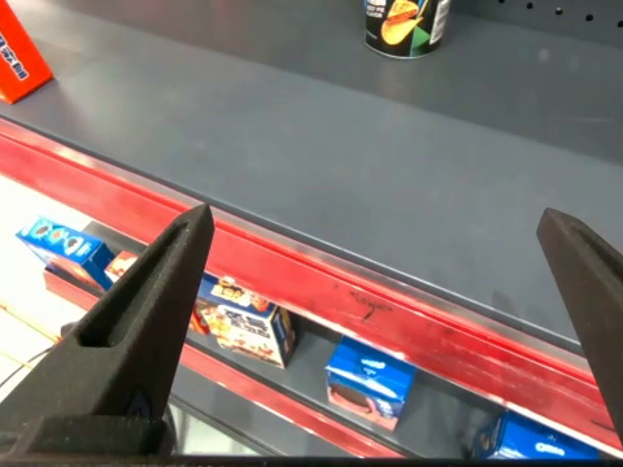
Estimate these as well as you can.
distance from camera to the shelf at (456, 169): 30.2 cm
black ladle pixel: no black ladle in view
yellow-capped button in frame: false
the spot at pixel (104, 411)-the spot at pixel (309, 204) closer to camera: the spot at pixel (104, 411)
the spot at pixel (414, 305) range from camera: 23.1 cm
